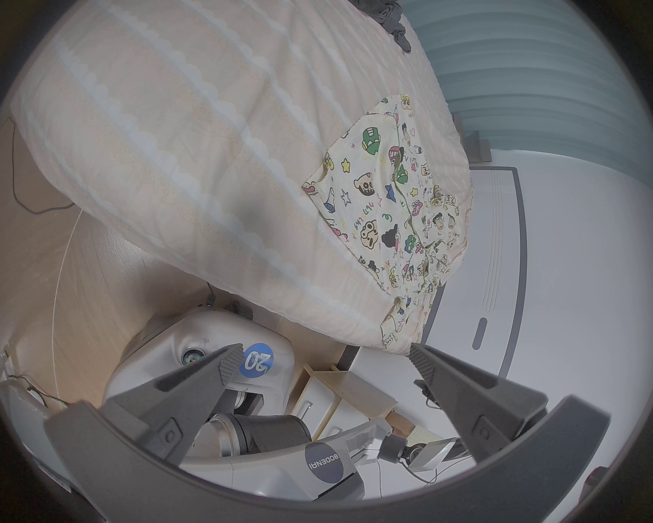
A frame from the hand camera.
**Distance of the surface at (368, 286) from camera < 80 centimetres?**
yes

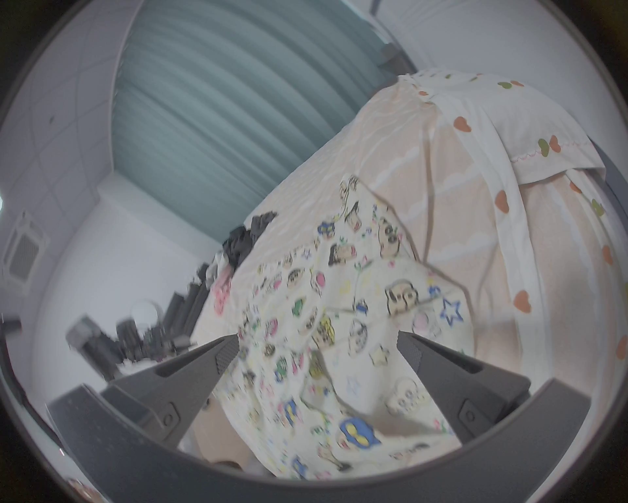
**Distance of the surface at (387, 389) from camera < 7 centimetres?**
no

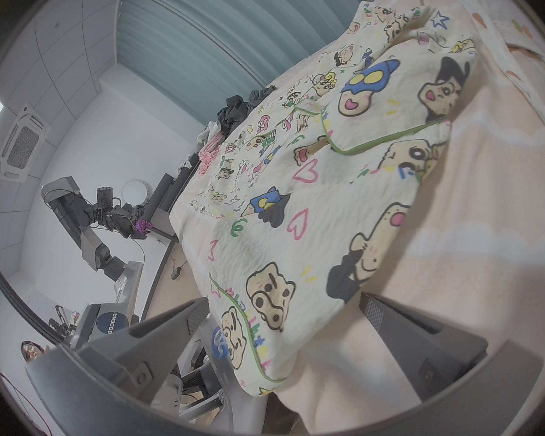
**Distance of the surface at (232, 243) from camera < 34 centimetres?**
yes

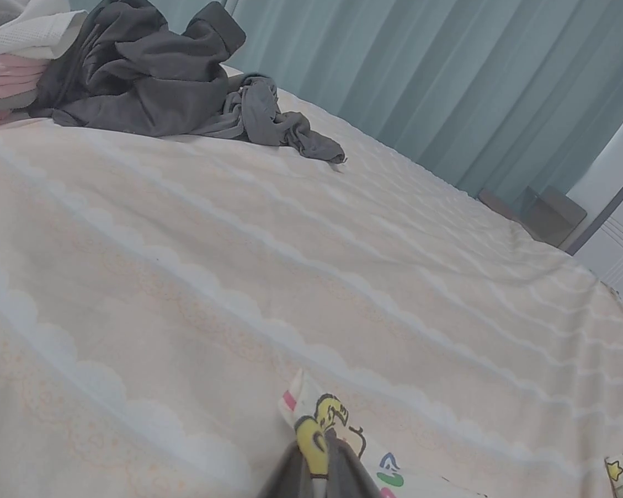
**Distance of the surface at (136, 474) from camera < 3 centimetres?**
no

